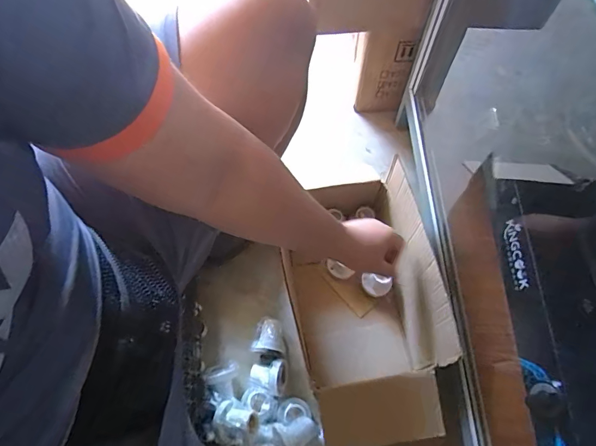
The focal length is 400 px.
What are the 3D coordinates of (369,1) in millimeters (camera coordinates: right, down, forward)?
(123, -383, 698)

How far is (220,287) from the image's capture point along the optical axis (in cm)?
74.8

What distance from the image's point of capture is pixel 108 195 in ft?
1.289

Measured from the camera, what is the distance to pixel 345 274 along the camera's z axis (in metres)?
0.764

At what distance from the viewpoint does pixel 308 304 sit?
0.758 meters

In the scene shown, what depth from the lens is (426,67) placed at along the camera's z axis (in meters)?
0.767

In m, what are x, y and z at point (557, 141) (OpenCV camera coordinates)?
(0.555, -0.176, 0.864)

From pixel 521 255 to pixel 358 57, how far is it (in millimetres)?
528

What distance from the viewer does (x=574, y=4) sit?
784 millimetres

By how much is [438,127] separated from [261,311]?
62.0 cm

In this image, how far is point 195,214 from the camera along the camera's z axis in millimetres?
385

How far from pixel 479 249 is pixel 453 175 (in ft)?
1.118

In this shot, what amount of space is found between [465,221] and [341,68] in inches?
17.53

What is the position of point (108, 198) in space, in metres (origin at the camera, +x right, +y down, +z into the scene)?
(-0.184, -0.024, 0.393)

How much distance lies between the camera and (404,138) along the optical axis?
90.2 centimetres

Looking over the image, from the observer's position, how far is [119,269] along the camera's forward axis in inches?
14.29

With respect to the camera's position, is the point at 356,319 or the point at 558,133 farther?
the point at 558,133

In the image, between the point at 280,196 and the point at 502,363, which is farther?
the point at 502,363

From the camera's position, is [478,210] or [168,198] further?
[478,210]

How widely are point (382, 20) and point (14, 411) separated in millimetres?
744

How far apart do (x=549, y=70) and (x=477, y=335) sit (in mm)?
631

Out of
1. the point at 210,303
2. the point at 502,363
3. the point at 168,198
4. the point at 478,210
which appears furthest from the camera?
the point at 210,303

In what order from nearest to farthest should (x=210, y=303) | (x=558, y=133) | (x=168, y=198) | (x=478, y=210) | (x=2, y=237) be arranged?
(x=2, y=237)
(x=168, y=198)
(x=478, y=210)
(x=210, y=303)
(x=558, y=133)
